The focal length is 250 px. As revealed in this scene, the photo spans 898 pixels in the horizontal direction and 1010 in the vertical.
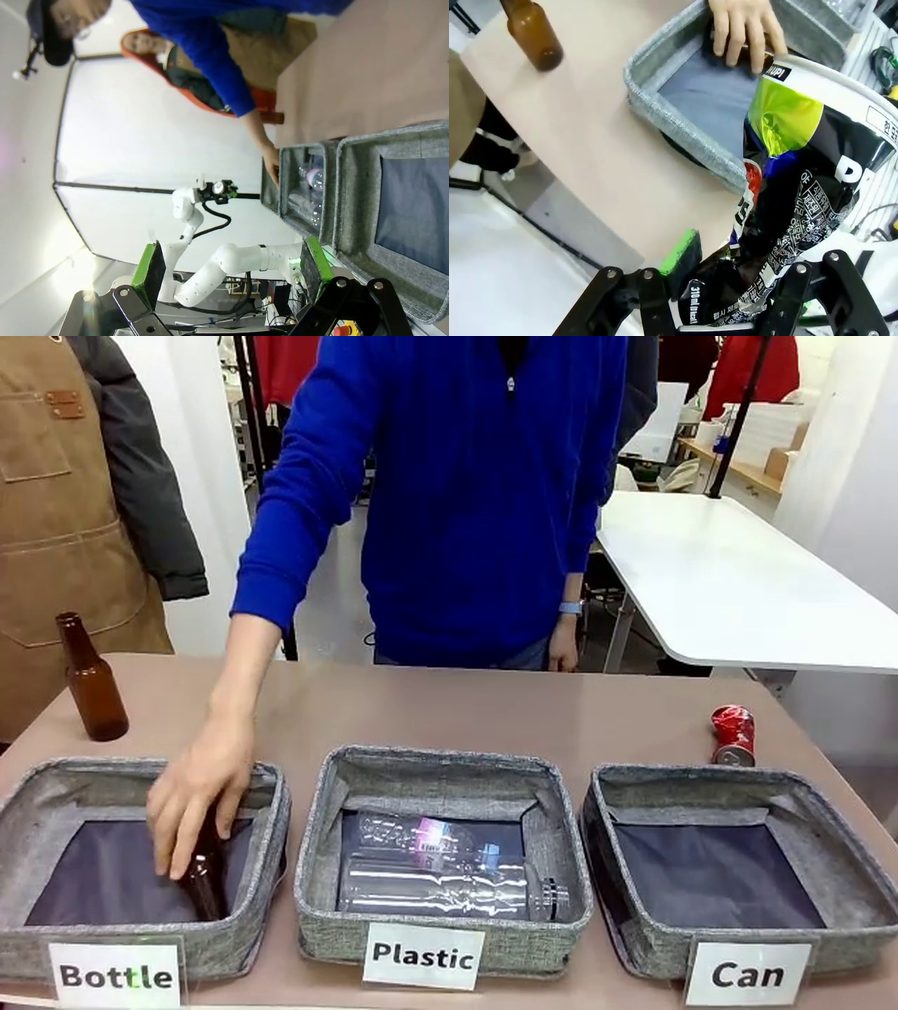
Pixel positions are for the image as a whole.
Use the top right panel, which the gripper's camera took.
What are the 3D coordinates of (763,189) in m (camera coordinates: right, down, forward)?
(0.036, 0.007, 0.098)

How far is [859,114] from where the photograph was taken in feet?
0.224

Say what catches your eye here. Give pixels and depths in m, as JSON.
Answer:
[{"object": "dark blue crushed can", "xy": [803, 190], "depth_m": 0.086}]

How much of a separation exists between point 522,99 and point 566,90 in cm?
7.5

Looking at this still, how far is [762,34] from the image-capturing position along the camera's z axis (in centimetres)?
30.0

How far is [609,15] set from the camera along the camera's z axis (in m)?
0.368

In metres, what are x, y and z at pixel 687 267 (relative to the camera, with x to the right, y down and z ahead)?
(0.007, 0.051, 0.130)

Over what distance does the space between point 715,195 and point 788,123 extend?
0.262 meters

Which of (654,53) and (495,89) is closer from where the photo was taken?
(654,53)

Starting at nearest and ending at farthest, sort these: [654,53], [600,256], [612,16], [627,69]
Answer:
[627,69]
[654,53]
[612,16]
[600,256]

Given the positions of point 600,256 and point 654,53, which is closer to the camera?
point 654,53

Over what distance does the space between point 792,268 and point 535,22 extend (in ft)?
1.158

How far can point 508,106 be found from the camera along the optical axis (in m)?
0.334

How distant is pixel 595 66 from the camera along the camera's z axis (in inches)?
13.91

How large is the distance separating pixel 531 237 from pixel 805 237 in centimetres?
103.6

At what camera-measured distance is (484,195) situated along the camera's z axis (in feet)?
2.980

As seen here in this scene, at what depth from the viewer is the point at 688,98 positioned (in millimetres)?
345

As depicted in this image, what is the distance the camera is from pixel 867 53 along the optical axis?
0.557 meters
